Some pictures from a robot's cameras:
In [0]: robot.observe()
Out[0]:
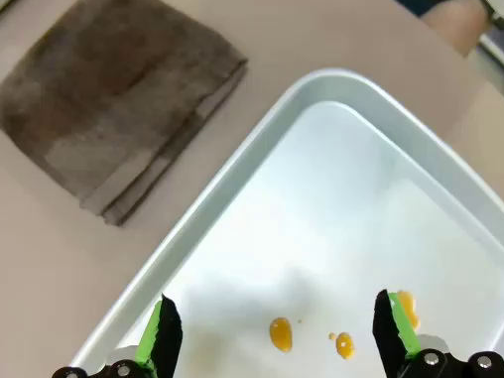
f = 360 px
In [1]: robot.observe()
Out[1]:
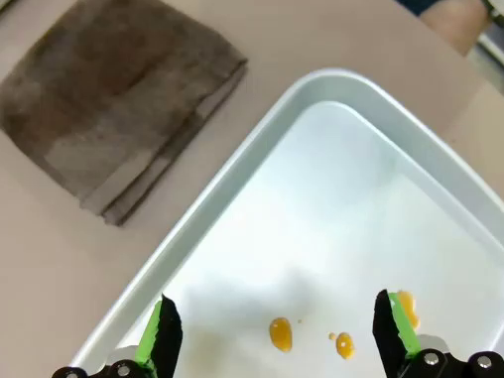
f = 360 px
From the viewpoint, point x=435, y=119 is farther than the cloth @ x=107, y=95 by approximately 39 mm.
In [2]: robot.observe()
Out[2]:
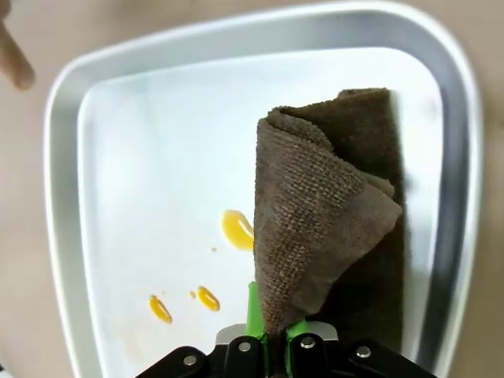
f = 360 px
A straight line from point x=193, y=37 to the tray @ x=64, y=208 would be 177 mm long.
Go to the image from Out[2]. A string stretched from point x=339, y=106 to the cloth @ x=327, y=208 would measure 46 mm.
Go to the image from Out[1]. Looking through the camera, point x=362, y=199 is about 264 mm away.
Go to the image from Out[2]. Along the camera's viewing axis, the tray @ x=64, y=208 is 274 mm out.
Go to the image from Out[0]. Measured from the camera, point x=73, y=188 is 224 mm away.
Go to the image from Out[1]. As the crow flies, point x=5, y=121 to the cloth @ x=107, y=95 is 88 mm.
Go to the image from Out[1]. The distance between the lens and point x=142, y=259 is 240 mm.
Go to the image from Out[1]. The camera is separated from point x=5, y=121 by 234 mm.
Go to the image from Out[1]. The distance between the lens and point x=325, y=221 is 258 mm.
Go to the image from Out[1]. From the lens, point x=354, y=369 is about 238 mm away.
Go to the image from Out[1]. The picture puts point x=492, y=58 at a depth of 1147 mm.
